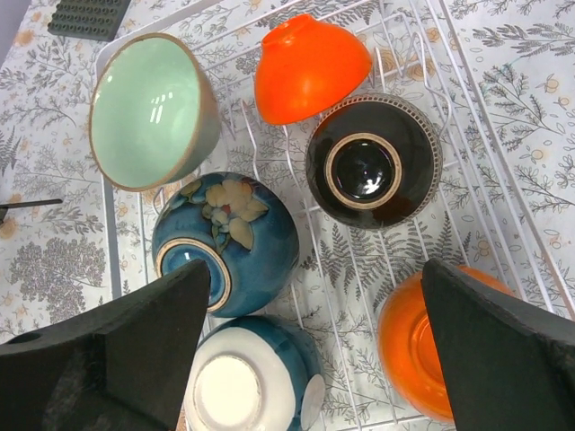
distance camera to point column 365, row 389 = 33.2 centimeters
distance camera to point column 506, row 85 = 34.8 centimeters
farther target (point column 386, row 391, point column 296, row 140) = point column 296, row 140
